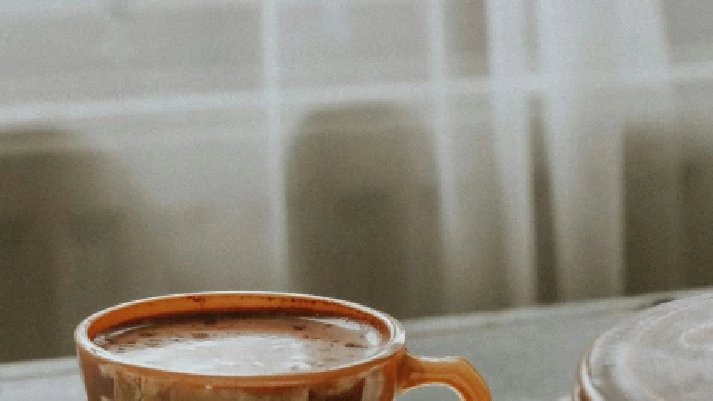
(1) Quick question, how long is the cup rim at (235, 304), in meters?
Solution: 0.084 meters
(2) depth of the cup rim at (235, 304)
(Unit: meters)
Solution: 0.527 meters
